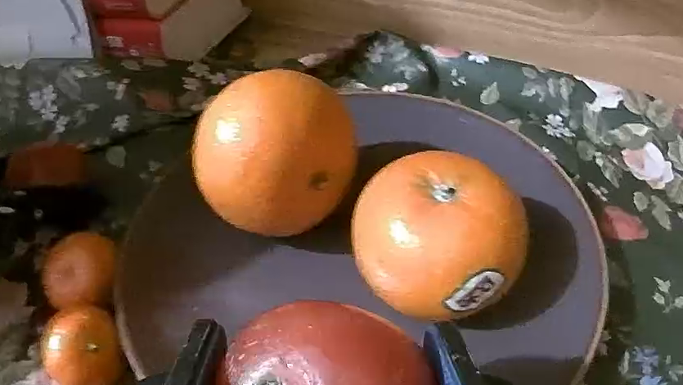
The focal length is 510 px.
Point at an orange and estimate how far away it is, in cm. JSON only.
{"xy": [442, 233], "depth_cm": 15.8}
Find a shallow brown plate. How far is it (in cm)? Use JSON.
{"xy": [187, 265], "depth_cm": 20.7}
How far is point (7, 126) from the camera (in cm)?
30.6
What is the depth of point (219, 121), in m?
0.19
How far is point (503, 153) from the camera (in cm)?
22.9
